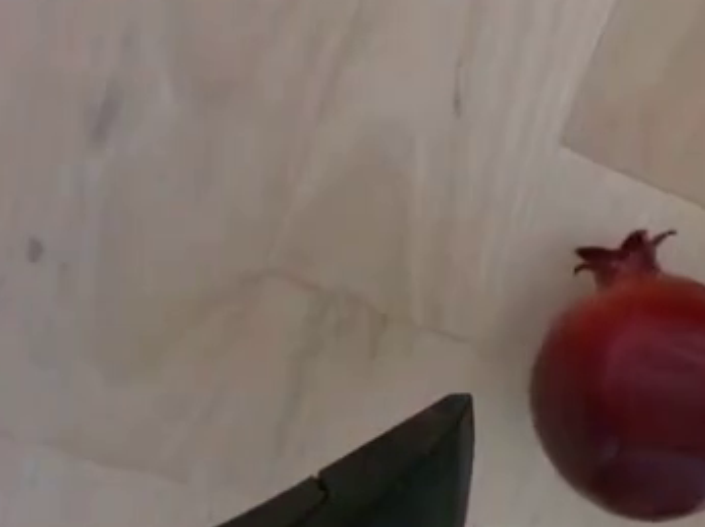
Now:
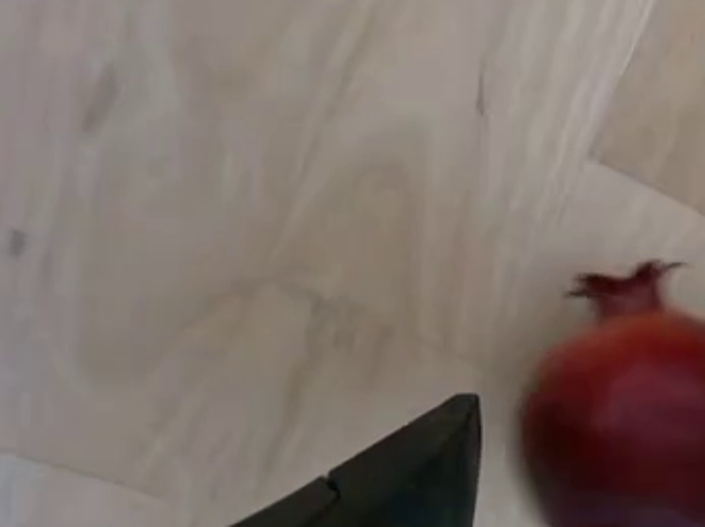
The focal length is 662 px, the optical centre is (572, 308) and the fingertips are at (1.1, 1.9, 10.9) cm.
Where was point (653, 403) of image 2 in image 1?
[651, 358]
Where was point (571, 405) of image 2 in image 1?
[576, 363]
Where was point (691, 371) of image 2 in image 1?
[685, 327]
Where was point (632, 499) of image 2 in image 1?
[636, 445]
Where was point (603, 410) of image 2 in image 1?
[606, 366]
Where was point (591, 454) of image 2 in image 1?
[597, 406]
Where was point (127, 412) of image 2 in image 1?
[141, 404]
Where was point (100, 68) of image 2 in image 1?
[105, 85]
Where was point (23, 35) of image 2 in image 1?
[31, 57]
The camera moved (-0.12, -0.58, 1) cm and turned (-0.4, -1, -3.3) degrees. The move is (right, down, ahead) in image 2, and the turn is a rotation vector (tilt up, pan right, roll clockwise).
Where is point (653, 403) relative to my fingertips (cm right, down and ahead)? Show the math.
In image 1: (651, 358)
Lens distortion: small
Corrected for the turn = (651, 358) rotated by (0.4, 1, 3.3) degrees = (660, 358)
Shift in y = 358 - 403 = -45 px
Pixels from centre = 358 - 308 = 50 px
Depth = (focal length × move down - pixels from centre × move ahead) / shift = (662 × (-0.58) - 50 × 1) / (-45) = (-383.96 - 50) / (-45) = -433.96 / (-45) = 9.6 cm
Right of the camera = (x - centre x) × depth / focal length = (653 - 572) × 9.6 / 662 = 1.2 cm
Down from the camera = (y - centre y) × depth / focal length = (403 - 308) × 9.6 / 662 = 1.4 cm
From the fingertips = (right, down, depth) - fingertips = (1.2, 1.4, 9.6) - (1.1, 1.9, 10.9) = (0.1, -0.5, -1.3) cm
If I closed now, would that point be between the fingertips? yes
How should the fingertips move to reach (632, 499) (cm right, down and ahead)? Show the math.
In image 1: (636, 445)
Lens distortion: small
Corrected for the turn = (636, 445) rotated by (0.4, 1, 3.3) degrees = (640, 444)
Shift in y = 444 - 499 = -55 px
Pixels from centre = 444 - 308 = 136 px
Depth = (focal length × move down - pixels from centre × move ahead) / shift = (662 × (-0.58) - 136 × 1) / (-55) = (-383.96 - 136) / (-55) = -519.96 / (-55) = 9.5 cm
Right of the camera = (x - centre x) × depth / focal length = (632 - 572) × 9.5 / 662 = 0.9 cm
Down from the camera = (y - centre y) × depth / focal length = (499 - 308) × 9.5 / 662 = 2.7 cm
From the fingertips = (right, down, depth) - fingertips = (0.9, 2.7, 9.5) - (1.1, 1.9, 10.9) = (-0.2, 0.8, -1.4) cm
If I closed now, would that point be between the fingertips? yes
